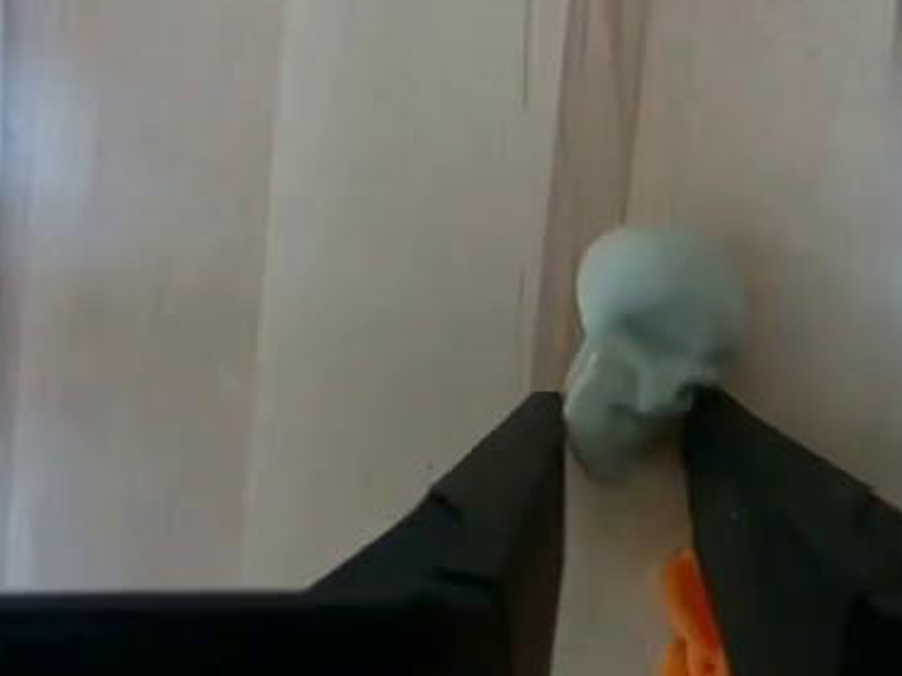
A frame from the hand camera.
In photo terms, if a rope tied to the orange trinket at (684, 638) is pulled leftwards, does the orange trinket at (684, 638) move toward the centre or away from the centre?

Toward the centre.

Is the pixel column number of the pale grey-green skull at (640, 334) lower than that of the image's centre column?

No.

